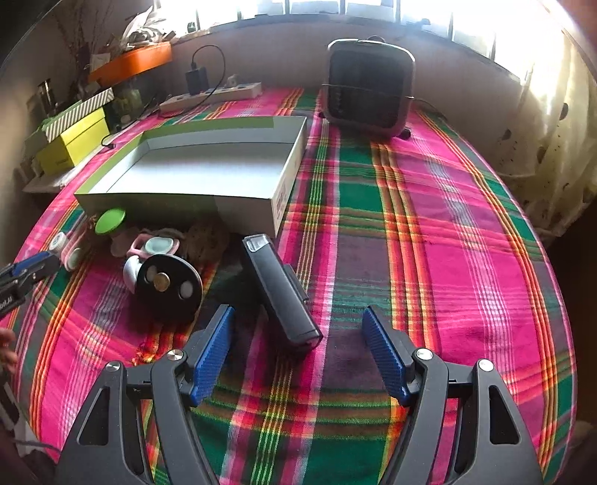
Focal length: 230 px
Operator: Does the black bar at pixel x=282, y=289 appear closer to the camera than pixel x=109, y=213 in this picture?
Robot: Yes.
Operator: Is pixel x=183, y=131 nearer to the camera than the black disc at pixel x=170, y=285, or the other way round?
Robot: The black disc at pixel x=170, y=285.
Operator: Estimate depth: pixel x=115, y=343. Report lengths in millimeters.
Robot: ~108 millimetres.
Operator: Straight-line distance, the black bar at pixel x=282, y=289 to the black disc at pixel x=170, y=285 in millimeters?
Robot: ~66 millimetres.
